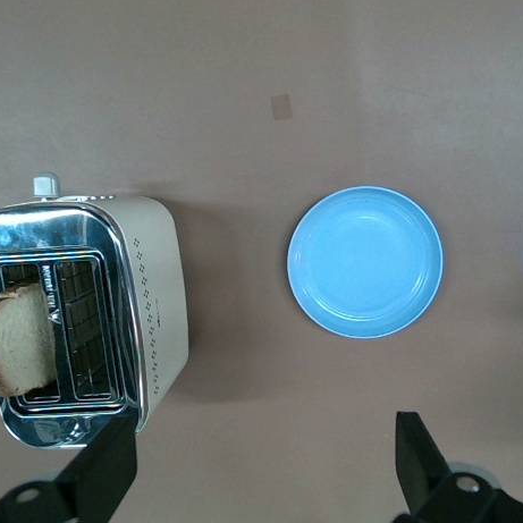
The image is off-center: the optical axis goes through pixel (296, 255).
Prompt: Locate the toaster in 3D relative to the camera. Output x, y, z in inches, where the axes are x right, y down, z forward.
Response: [-7.1, -0.1, 16.1]

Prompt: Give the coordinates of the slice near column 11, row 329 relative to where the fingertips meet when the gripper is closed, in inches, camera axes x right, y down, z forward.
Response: [-9.8, 0.2, 9.1]

